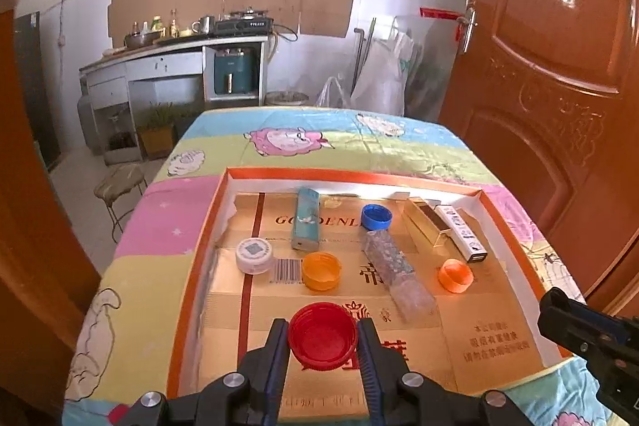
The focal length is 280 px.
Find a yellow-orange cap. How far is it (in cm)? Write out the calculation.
Pixel: (322, 271)
Edges: (321, 251), (321, 292)
Size in the image = 292 - 251 = 41 px
Physical size ≈ 3.2 cm
Distance = focal length × physical size / size in the image = 280 × 3.2 / 41 = 21.9 cm
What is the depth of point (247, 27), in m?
1.026
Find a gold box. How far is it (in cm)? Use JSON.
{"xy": [426, 220], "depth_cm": 26.3}
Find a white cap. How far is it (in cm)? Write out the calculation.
Pixel: (254, 255)
Edges: (235, 258), (272, 254)
Size in the image = √((272 - 235)² + (258 - 254)²) = 37 px
Physical size ≈ 2.8 cm
Distance = focal length × physical size / size in the image = 280 × 2.8 / 37 = 21.2 cm
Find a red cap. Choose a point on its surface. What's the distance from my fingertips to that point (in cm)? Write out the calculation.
Where the fingertips would meet: pixel (324, 327), depth ≈ 13.1 cm
Red cap: pixel (322, 341), depth ≈ 11.5 cm
Ahead = object depth - fingertip depth = 11.5 - 13.1 = -1.6 cm
Right of the fingertips ≈ -0.1 cm
Down from the fingertips ≈ 0.2 cm
Distance = √(ahead² + right² + down²) = √((-1.6)² + (-0.1)² + 0.2²) = 1.6 cm
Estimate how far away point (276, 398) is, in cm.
8.0
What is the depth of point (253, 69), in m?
1.305
